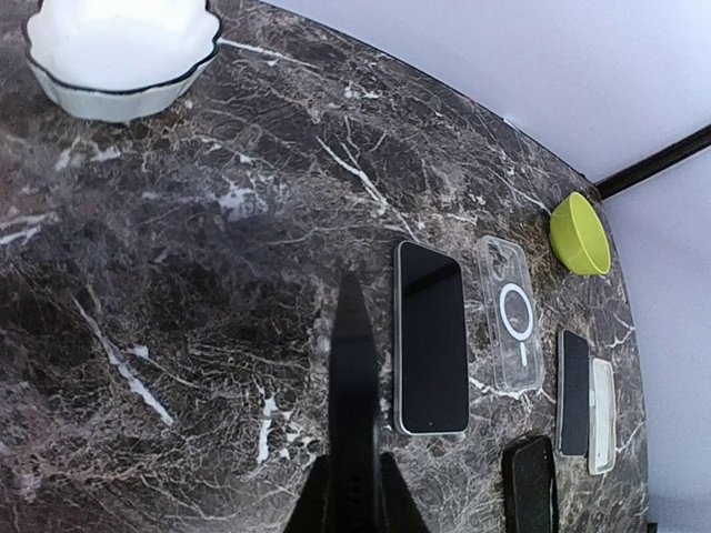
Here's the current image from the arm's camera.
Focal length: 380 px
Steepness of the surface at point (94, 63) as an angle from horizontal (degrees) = 1
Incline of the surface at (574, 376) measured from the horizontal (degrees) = 2
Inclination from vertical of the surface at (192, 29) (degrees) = 49
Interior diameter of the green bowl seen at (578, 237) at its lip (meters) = 0.104
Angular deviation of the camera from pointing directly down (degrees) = 38
